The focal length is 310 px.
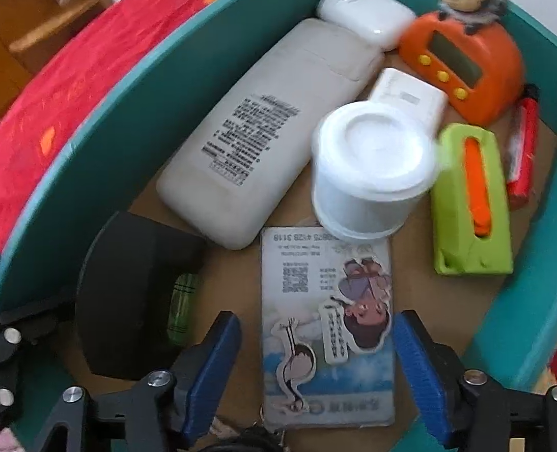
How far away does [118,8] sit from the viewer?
0.21m

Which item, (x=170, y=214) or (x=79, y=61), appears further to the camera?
(x=79, y=61)

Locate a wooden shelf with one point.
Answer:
(8, 17)

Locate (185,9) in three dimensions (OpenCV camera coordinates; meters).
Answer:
(-0.076, -0.164, 0.190)

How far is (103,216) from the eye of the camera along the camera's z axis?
0.14 meters

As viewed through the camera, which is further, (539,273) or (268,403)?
(268,403)

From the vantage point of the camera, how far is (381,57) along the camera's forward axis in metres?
0.14

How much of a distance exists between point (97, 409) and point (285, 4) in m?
0.19

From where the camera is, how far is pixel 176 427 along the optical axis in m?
0.06

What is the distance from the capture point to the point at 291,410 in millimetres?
117

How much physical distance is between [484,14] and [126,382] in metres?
0.24

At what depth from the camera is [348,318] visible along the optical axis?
0.12m

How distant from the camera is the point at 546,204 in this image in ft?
0.39

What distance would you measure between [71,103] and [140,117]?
0.389ft

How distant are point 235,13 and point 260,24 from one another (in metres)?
0.02

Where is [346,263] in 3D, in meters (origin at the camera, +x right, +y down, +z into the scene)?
(0.029, 0.016, 0.131)

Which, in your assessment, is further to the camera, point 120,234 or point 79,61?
point 79,61

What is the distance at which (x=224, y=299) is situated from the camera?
13.6 cm
